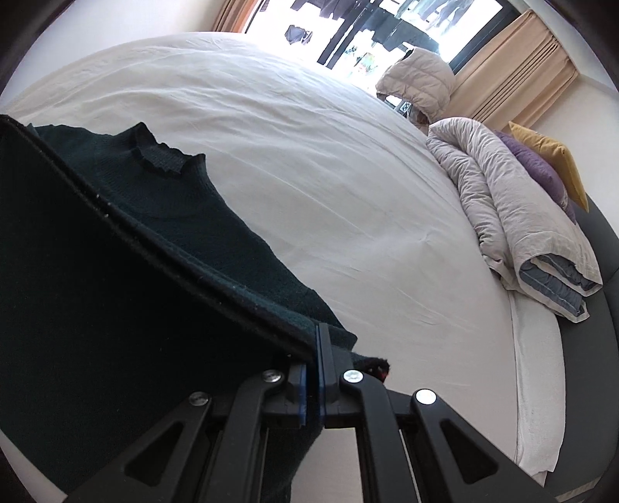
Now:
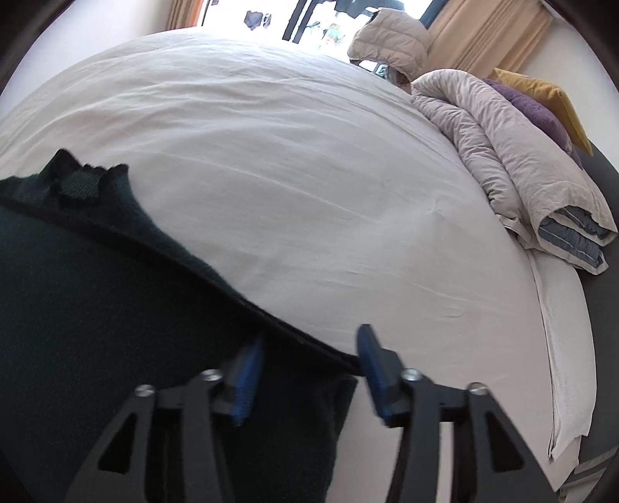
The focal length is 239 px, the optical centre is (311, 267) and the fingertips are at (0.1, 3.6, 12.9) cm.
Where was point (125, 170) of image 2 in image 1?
[201, 158]
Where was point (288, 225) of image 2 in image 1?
[314, 228]
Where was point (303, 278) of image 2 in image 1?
[320, 265]
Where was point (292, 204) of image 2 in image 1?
[318, 214]
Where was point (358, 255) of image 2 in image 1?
[359, 259]
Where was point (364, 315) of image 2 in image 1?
[357, 299]
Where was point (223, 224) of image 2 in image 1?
[271, 217]
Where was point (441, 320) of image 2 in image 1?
[415, 322]
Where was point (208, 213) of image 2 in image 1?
[262, 207]
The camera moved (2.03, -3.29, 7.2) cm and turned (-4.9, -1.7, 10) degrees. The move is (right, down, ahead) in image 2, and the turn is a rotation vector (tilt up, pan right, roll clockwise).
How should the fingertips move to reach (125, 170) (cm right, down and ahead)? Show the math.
In image 1: (201, 158)
Lens distortion: too large to triangulate
Depth ≈ 13.9 cm
Right of the camera ≈ -15.3 cm
Down from the camera ≈ -8.0 cm
From the fingertips = (right, down, depth) − fingertips = (-15.3, -8.0, 13.9) − (0.1, 3.6, 12.9) = (-15.4, -11.6, 1.0) cm
Between the fingers? no
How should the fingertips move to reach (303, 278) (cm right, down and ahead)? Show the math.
In image 1: (320, 265)
Lens distortion: small
Without the rotation = (320, 265) rotated by (4.9, 1.7, -10) degrees = (325, 242)
Disparity in y = 242 − 278 = -36 px
Pixels from centre = 242 − 267 = -25 px
Depth = (focal length × move down − pixels from centre × move ahead) ÷ disparity = (239 × (-3.29) − (-25) × 7.2) ÷ (-36) = (-786.31 − (-180)) ÷ (-36) = -606.31 ÷ (-36) = 16.8 cm
Right of the camera = (x − centre x) × depth ÷ focal length = (303 − 311) × 16.8 ÷ 239 = -0.6 cm
Down from the camera = (y − centre y) × depth ÷ focal length = (278 − 267) × 16.8 ÷ 239 = 0.8 cm
From the fingertips = (right, down, depth) − fingertips = (-0.6, 0.8, 16.8) − (0.1, 3.6, 12.9) = (-0.7, -2.8, 3.9) cm
Between the fingers? no
